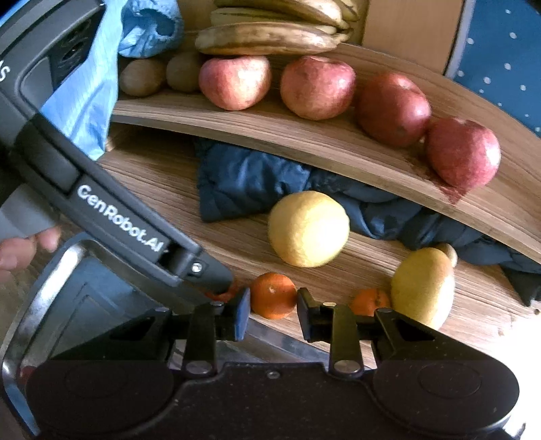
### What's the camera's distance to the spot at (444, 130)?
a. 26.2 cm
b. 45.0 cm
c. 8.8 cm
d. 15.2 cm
d. 15.2 cm

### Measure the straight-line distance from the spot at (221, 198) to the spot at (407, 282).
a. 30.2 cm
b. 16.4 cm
b. 16.4 cm

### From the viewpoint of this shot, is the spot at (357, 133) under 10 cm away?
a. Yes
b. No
b. No

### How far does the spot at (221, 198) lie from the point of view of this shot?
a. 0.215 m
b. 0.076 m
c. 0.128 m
a. 0.215 m

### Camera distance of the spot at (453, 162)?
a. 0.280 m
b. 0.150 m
b. 0.150 m

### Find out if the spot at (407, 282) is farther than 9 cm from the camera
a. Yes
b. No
a. Yes

